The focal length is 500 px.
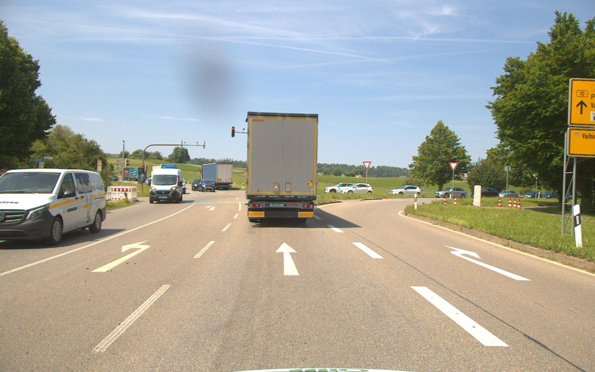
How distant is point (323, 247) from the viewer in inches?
494

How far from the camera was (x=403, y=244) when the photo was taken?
1363 cm

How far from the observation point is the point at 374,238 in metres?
15.0

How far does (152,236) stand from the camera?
47.2 feet

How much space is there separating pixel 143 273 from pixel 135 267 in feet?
2.35

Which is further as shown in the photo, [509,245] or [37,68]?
[37,68]

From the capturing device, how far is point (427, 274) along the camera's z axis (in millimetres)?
9013

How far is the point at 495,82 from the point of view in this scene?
3319cm

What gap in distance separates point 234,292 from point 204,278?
1196mm

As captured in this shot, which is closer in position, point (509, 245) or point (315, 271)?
point (315, 271)

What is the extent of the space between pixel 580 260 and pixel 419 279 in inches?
166

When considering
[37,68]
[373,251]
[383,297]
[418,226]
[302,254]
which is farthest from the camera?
[37,68]

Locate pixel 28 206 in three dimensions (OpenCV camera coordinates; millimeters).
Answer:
(-6446, 537, 11799)

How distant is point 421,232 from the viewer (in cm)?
1706

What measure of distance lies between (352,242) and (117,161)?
98.0 feet

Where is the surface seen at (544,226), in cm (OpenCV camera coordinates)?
(760, 130, 1574)

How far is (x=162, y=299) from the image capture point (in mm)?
6607

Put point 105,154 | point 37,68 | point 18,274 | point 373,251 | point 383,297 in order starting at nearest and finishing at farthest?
point 383,297
point 18,274
point 373,251
point 37,68
point 105,154

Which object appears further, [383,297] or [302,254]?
[302,254]

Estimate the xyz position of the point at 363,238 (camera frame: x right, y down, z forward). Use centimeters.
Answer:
(184, 157, 1497)

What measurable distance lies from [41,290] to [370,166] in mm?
41190

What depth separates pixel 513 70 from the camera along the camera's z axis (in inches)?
1284

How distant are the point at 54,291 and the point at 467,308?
564 centimetres
